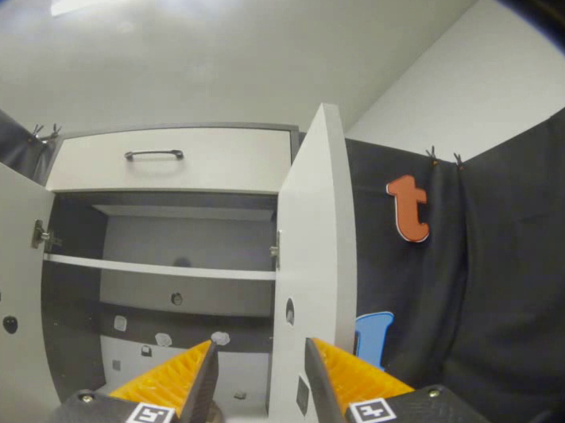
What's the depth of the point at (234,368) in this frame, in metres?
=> Roughly 0.572 metres
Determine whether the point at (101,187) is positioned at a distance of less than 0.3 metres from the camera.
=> No
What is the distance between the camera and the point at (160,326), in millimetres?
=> Roughly 570 millimetres
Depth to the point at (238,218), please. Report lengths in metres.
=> Roughly 0.698 metres
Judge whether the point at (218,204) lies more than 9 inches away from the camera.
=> Yes
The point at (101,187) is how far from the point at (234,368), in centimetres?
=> Roughly 61.3 centimetres
